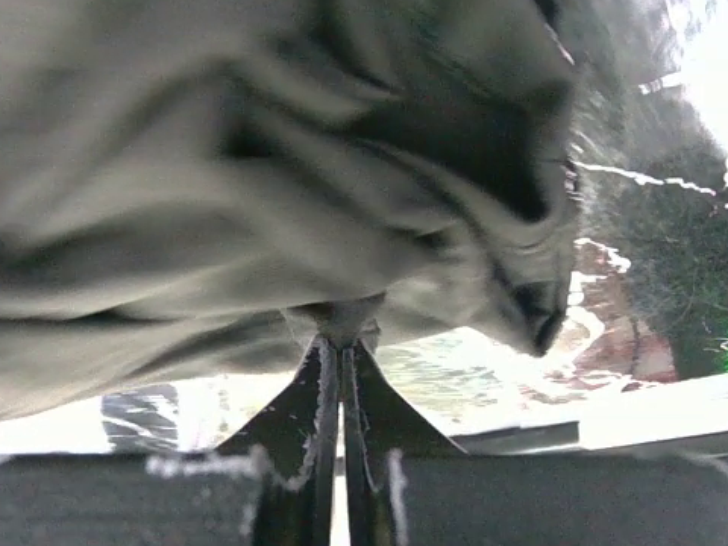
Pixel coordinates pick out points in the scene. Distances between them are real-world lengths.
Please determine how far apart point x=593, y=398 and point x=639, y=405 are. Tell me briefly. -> Straight line: 2.0 cm.
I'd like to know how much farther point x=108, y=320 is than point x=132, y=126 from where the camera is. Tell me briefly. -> 4.0 cm more distance.
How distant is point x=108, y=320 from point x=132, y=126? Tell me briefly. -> ~6.3 cm
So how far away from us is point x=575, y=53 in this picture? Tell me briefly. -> Maybe 11.8 cm.
